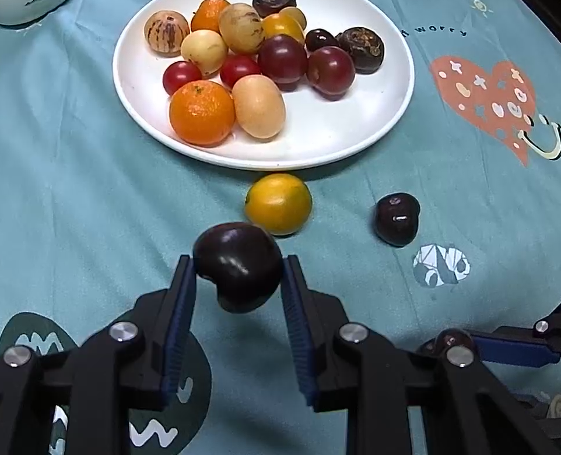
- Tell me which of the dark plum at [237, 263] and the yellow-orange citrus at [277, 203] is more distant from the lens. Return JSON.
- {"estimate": "yellow-orange citrus"}
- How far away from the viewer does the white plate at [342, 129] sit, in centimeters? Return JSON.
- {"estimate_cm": 26.5}
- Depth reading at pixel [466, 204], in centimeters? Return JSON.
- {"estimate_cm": 25.9}
